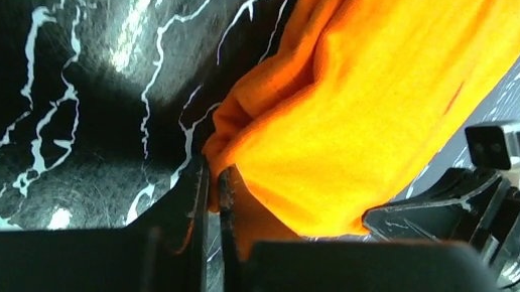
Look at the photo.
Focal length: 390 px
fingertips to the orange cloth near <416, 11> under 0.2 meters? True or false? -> True.
